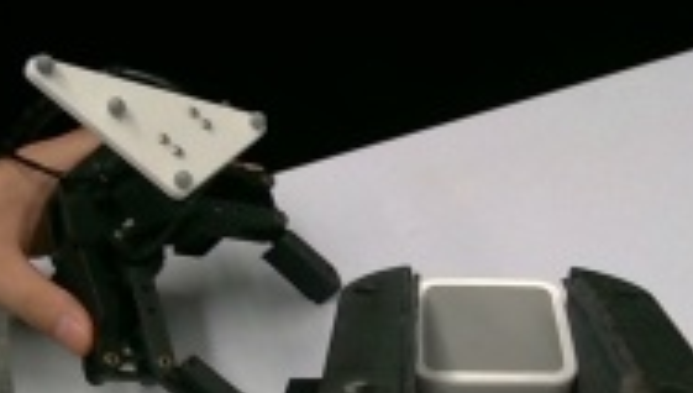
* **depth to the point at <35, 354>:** 42 cm
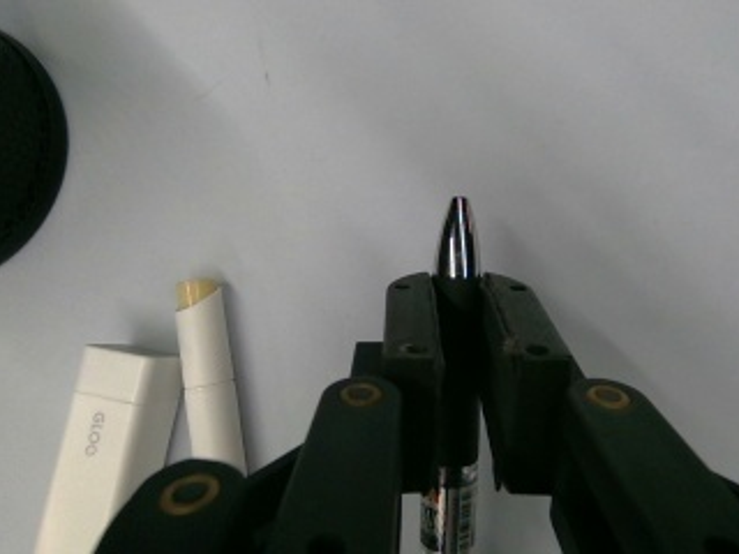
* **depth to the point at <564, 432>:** 7 cm
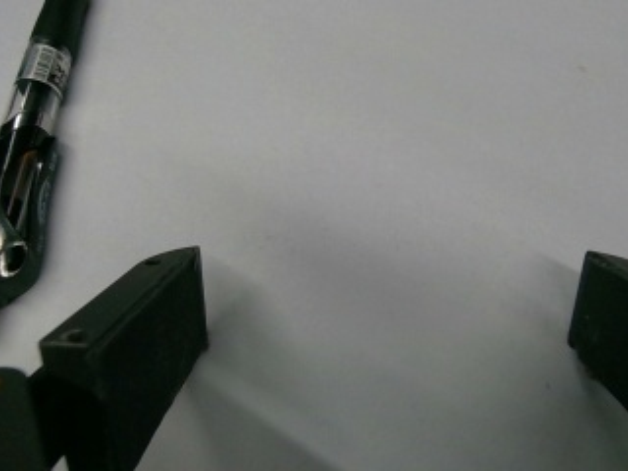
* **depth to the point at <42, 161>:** 12 cm
